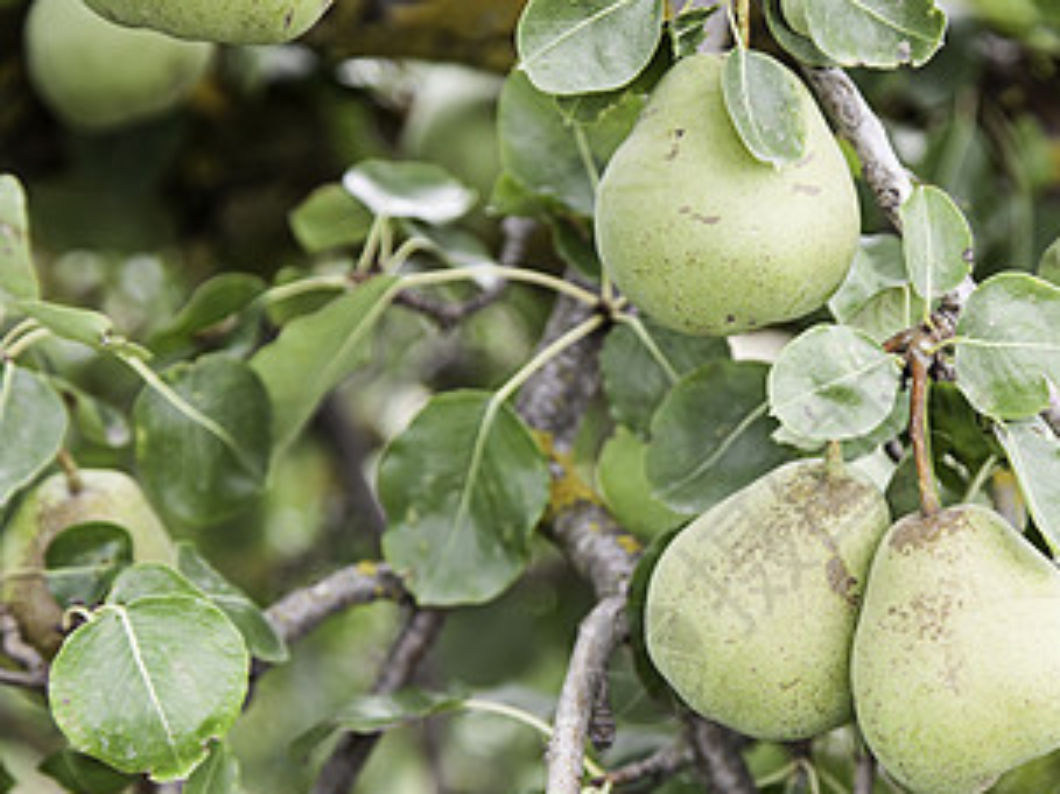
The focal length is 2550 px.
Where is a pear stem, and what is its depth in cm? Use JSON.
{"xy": [921, 428], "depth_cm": 61.6}
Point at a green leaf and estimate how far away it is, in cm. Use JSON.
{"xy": [463, 498], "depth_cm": 78.9}
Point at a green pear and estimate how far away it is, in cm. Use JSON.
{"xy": [970, 655], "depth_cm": 60.7}
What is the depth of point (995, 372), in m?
0.613
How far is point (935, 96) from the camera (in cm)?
103.9
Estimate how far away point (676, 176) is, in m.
0.620
